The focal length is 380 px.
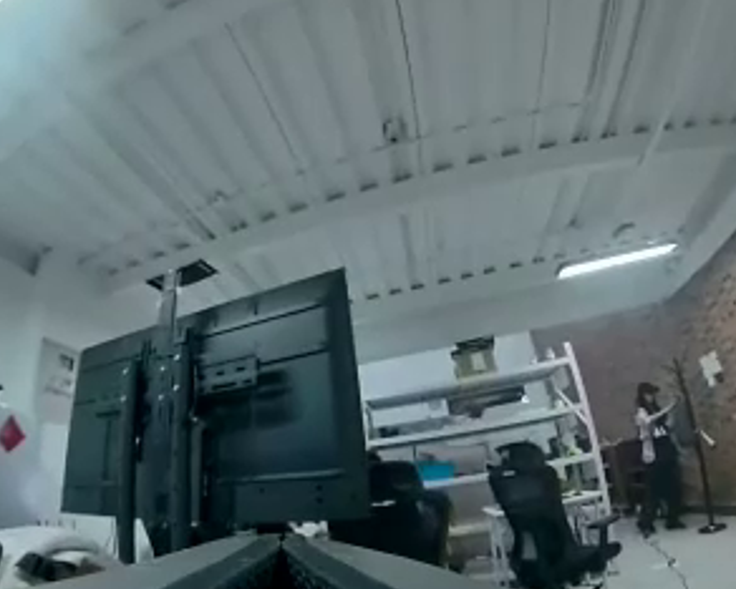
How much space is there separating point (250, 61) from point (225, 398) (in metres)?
1.74

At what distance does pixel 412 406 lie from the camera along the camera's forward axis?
13.940 ft

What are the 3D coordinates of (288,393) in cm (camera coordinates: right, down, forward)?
(-22.5, 28.8, 105.7)

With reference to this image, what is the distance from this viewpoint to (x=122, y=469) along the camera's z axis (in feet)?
2.99

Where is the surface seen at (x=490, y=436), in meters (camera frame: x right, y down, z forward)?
(1.466, 1.611, 4.264)

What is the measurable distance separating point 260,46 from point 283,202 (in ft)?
3.99

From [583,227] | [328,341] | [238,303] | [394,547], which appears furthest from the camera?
[583,227]

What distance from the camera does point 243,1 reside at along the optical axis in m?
1.38

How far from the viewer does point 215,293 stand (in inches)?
146.43

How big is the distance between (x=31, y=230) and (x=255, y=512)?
9.761 ft

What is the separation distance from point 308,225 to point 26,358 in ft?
7.72

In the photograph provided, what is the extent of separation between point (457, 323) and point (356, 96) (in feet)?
9.73

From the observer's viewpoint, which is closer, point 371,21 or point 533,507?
point 371,21

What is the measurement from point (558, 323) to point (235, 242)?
3657 millimetres

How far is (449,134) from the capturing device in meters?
2.54

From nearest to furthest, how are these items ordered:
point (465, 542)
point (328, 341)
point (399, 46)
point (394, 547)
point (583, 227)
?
point (328, 341) < point (394, 547) < point (399, 46) < point (465, 542) < point (583, 227)

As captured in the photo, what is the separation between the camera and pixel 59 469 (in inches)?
76.88

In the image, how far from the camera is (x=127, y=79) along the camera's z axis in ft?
5.48

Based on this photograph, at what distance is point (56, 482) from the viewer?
1.90m

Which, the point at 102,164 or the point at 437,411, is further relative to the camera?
the point at 437,411

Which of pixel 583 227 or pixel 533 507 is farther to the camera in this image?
pixel 583 227

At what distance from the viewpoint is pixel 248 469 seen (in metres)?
0.96

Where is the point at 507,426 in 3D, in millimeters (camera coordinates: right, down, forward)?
(1448, 1293, 3708)
